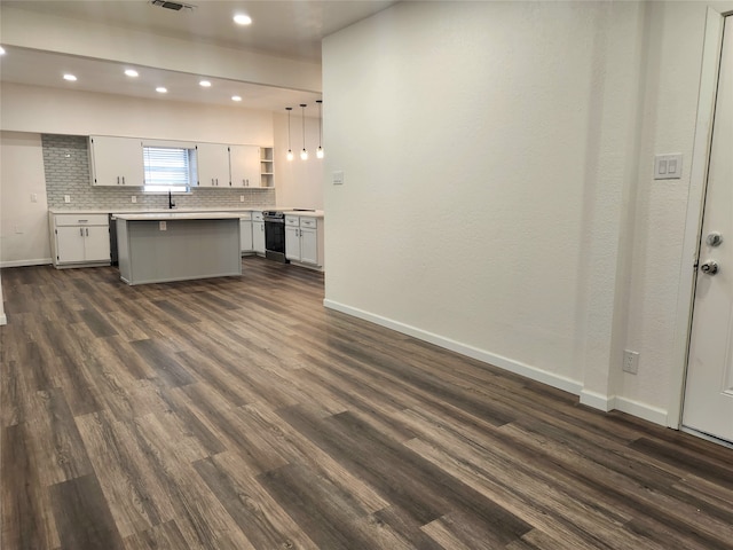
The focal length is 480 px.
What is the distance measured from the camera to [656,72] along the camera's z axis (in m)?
2.46

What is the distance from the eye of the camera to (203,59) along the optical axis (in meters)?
5.00

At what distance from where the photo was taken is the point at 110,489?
79.2 inches

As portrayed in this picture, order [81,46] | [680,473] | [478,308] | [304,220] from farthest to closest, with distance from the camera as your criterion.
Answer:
[304,220]
[81,46]
[478,308]
[680,473]

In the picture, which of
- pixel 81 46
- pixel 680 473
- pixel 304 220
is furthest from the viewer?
pixel 304 220

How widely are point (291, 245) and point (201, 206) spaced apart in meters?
2.30

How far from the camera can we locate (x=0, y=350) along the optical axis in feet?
12.2

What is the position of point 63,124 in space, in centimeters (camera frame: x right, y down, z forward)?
(-476, -236, 758)

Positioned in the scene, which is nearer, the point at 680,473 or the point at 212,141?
the point at 680,473

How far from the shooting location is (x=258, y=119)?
9.38 m

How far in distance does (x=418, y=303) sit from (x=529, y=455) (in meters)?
1.93

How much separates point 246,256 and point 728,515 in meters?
8.53

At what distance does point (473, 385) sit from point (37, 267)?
762cm

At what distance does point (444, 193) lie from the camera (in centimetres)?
370

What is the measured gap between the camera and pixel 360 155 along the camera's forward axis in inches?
179

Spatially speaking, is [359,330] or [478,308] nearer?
[478,308]

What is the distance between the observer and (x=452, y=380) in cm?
320

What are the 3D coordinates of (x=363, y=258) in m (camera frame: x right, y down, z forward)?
(-0.03, -0.16, 4.68)

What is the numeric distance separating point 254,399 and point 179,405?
0.43 metres

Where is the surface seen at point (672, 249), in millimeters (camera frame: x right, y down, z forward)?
(1575, -132, 2482)

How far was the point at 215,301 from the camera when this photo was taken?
548 cm

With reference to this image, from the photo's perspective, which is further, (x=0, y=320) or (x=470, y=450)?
(x=0, y=320)

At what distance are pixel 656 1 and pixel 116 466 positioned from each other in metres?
3.44
